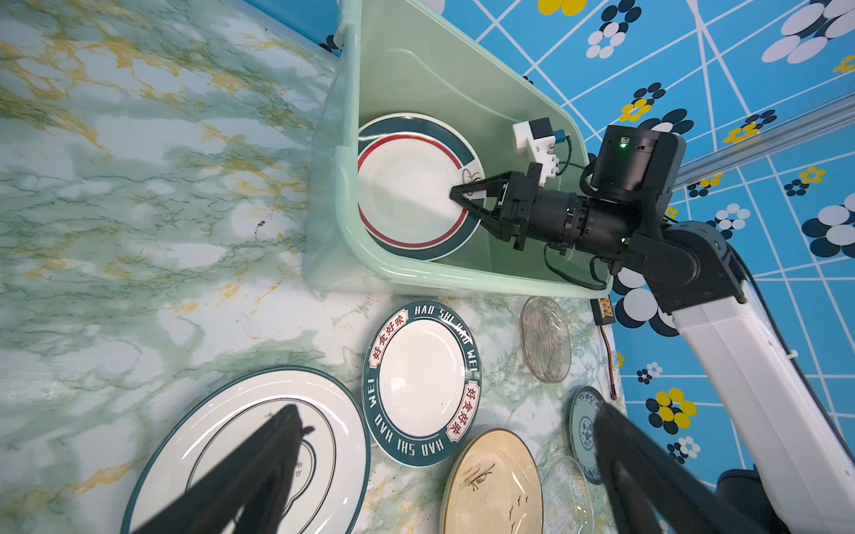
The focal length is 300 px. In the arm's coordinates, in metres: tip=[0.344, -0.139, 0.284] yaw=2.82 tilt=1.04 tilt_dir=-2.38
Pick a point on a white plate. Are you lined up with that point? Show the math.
White plate: at (334, 460)
Spot straight below the gripper: (268, 396)
Offset right in the picture ≈ 0.072 m
Offset up in the picture ≈ -0.058 m
Picture right, in the arm's axes = (cos(yaw), sin(yaw)) = (cos(2.82), sin(2.82)) = (-0.949, 0.316)
Picture up, in the arm's axes = (-sin(yaw), cos(yaw)) = (-0.316, -0.949)
Move = offset right × picture right + offset up × picture up = 0.072 × (-0.949, 0.316) + (-0.058) × (-0.316, -0.949) = (-0.050, 0.078) m
Goal = tip + move = (0.344, -0.139) + (-0.050, 0.078) = (0.294, -0.061) m
Distance to move = √((-0.050)² + 0.078²) = 0.093 m
Lined up (within 0.02 m)? 0.093 ≥ 0.02, so no
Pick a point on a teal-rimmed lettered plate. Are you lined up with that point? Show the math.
Teal-rimmed lettered plate: at (423, 360)
Spot straight below the gripper: (268, 396)
Offset right in the picture ≈ 0.176 m
Offset up in the picture ≈ 0.037 m
Picture right, in the arm's axes = (cos(yaw), sin(yaw)) = (cos(2.82), sin(2.82)) = (-0.949, 0.316)
Picture up, in the arm's axes = (-sin(yaw), cos(yaw)) = (-0.316, -0.949)
Move = offset right × picture right + offset up × picture up = 0.176 × (-0.949, 0.316) + 0.037 × (-0.316, -0.949) = (-0.179, 0.021) m
Goal = tip + move = (0.344, -0.139) + (-0.179, 0.021) = (0.165, -0.118) m
Distance to move = √((-0.179)² + 0.021²) = 0.180 m
Lined up (within 0.02 m)? 0.180 ≥ 0.02, so no
